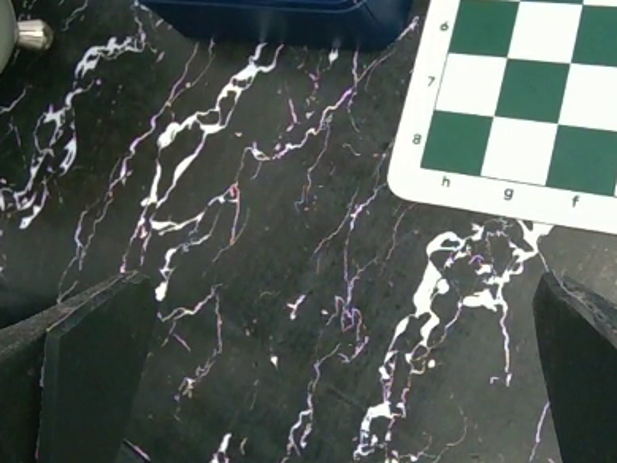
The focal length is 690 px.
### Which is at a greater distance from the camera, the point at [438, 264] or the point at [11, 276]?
the point at [11, 276]

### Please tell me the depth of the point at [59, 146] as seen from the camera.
around 53.7 centimeters

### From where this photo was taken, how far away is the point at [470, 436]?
around 36.4 centimeters

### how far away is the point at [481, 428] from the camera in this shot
around 36.2 centimeters

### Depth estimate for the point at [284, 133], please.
around 45.2 centimeters

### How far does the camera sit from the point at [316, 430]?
around 40.3 centimeters

